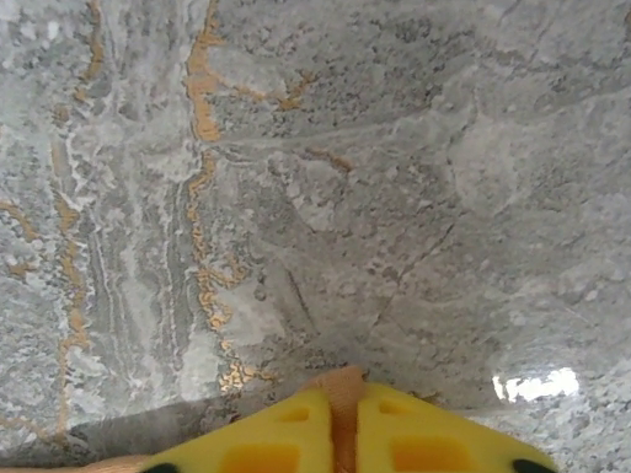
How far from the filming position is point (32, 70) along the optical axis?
83 mm

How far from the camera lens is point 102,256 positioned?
9.2cm

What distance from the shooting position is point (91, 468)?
101 mm

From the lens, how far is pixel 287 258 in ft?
0.289

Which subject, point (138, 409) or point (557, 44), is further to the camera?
point (138, 409)

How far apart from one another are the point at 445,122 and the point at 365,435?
0.167 feet

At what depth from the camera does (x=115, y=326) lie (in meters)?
0.097

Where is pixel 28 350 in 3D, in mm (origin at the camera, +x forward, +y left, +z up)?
(101, 58, -23)

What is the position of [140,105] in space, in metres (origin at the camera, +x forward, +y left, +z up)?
(0.083, 0.030, 0.022)

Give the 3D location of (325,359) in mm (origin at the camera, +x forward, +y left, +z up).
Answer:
(93, -2, -24)

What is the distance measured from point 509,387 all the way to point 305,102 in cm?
6.5

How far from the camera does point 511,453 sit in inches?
2.53

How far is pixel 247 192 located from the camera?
0.085 m

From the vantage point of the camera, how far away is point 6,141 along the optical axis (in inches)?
3.45

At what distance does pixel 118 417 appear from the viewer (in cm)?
10.3

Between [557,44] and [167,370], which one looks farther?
[167,370]

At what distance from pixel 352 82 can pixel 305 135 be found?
0.038 feet

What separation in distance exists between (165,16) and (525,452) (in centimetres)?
8.5

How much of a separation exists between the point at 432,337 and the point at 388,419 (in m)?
0.020

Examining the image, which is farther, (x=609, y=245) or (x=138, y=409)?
(x=138, y=409)

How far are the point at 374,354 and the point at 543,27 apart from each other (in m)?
0.063
